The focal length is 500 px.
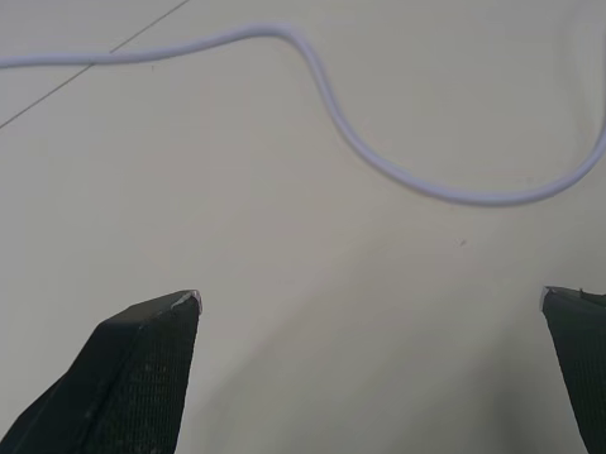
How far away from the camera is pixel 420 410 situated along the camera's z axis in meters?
0.12

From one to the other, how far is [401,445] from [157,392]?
67 mm

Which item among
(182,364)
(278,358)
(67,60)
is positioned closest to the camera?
(182,364)

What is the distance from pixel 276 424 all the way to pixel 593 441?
0.07 metres

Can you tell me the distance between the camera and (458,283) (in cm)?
14.6

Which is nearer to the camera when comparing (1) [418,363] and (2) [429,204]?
(1) [418,363]

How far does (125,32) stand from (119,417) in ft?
0.92

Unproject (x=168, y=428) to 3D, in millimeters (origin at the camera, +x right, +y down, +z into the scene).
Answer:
(-22, 34, 83)

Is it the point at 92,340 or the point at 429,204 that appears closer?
the point at 92,340

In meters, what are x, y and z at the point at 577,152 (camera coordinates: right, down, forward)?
(0.094, -0.026, 0.167)

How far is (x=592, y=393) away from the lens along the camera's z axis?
0.257ft

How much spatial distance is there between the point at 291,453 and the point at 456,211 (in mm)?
93

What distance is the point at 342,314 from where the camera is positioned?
0.487 ft

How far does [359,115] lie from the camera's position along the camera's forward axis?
20.4 centimetres

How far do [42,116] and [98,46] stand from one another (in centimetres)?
5.9

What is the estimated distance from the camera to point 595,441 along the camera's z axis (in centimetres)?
7.8

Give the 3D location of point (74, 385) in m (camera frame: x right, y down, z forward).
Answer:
(-0.029, 0.020, 0.065)

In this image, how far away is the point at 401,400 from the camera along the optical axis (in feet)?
0.41

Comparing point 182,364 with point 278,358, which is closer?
point 182,364

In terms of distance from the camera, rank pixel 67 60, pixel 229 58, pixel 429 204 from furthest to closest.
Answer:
pixel 67 60 → pixel 229 58 → pixel 429 204

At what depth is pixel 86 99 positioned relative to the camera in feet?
0.87

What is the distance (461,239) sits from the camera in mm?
157
